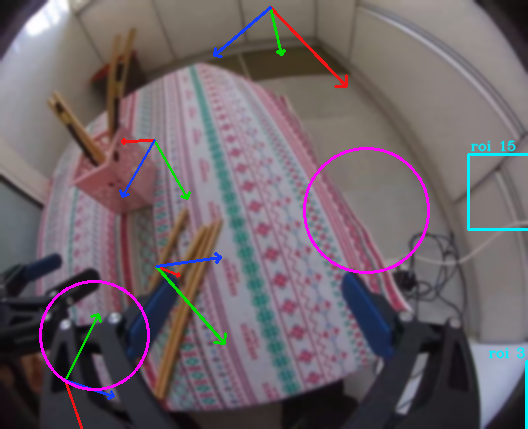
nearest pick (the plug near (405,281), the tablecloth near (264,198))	tablecloth
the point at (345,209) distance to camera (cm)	23.0
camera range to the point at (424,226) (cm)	44.2
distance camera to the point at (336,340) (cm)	16.5
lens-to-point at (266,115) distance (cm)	28.3
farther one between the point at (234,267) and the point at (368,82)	point at (368,82)
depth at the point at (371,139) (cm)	56.5
